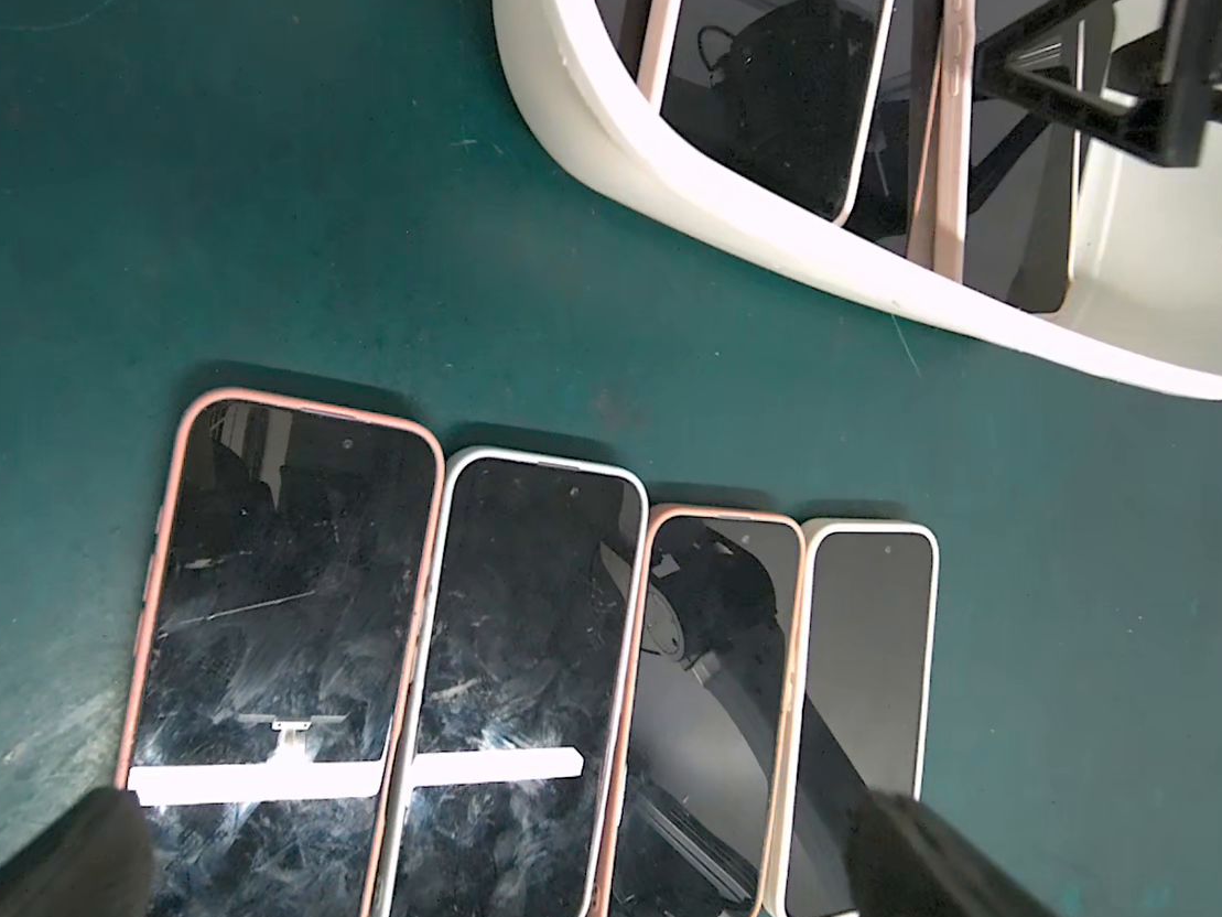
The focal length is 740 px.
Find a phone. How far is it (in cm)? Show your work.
Location: (281, 621)
Opposite edges: (132, 678), (396, 723)
Apparent size = √((396 - 132)² + (723 - 678)²) = 268 px
True size ≈ 7.3 cm
Depth = focal length · true size / apparent size = 740 · 7.3 / 268 = 20.2 cm
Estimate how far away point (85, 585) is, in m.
0.191
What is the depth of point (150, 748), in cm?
19.4
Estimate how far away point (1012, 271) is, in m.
0.324
